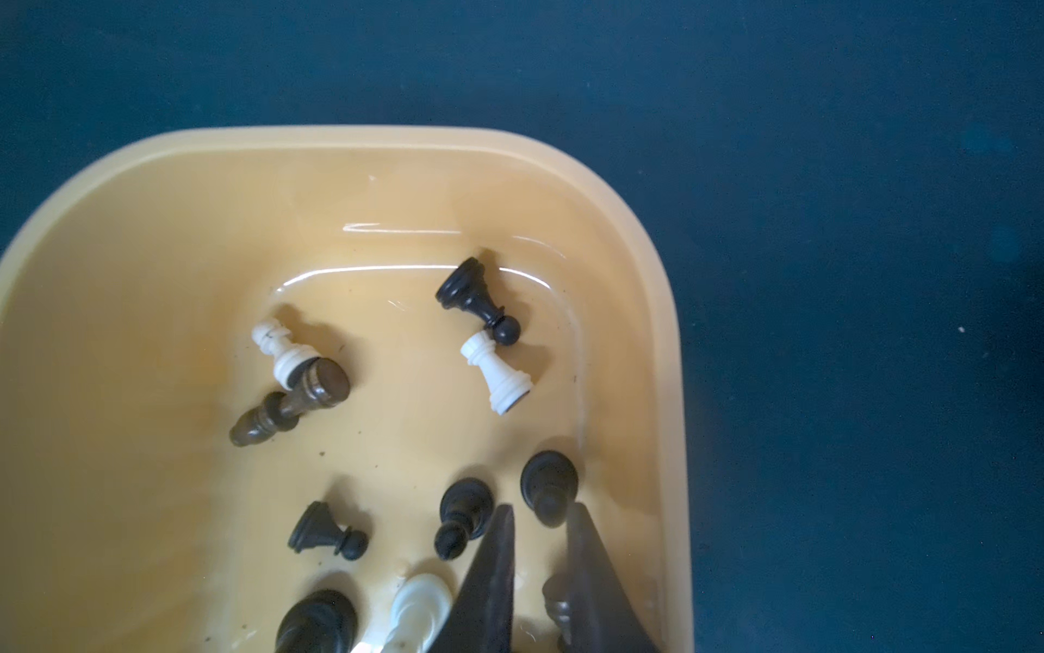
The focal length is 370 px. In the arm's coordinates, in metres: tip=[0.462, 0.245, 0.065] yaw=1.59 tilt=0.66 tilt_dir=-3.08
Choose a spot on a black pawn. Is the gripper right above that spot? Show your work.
Black pawn: pixel (462, 293)
Spot straight below the gripper: (531, 497)
Gap right in the picture ≈ -0.026 m
Gap up in the picture ≈ 0.067 m
Picture right, in the arm's axes = (cos(yaw), sin(yaw)) = (cos(1.59), sin(1.59)) = (-0.019, 1.000)
Picture up, in the arm's axes = (-sin(yaw), cos(yaw)) = (-1.000, -0.019)
Move = gap right × picture right + gap up × picture up = -0.026 × (-0.019, 1.000) + 0.067 × (-1.000, -0.019) = (-0.067, -0.027) m
Goal = tip + move = (0.462, 0.245) + (-0.067, -0.027) = (0.395, 0.218) m
Length of the move = √((-0.067)² + (-0.027)²) = 0.072 m
Lined up (within 0.02 m)? 0.072 ≥ 0.02, so no
